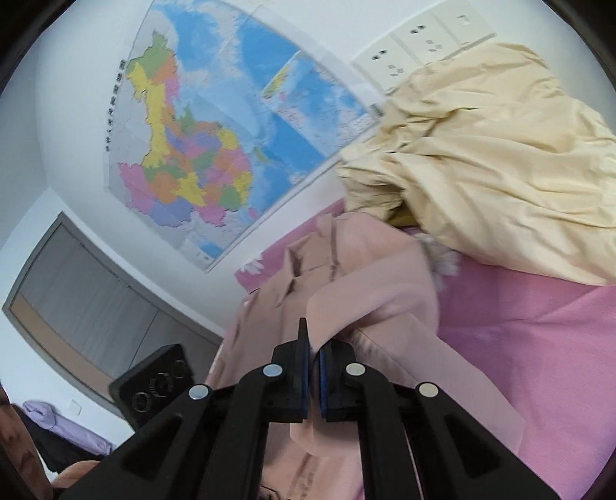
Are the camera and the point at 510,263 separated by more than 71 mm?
Yes.

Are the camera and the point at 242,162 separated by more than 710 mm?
No.

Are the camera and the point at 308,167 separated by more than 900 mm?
No.

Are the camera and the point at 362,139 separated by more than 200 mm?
Yes.

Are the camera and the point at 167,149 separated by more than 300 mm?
Yes.

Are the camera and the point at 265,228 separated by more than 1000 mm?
No.

